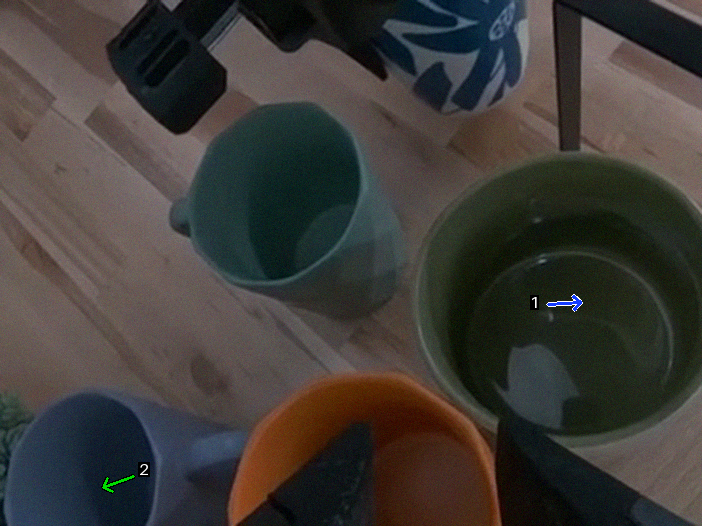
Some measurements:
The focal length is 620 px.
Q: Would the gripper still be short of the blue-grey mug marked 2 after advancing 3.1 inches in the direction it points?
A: Yes
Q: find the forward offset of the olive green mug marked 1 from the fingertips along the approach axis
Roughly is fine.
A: 7 inches
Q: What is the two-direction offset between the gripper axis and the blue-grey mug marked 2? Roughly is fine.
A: 6 inches to the left / 5 inches down
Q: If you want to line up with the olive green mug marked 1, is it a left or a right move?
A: Right
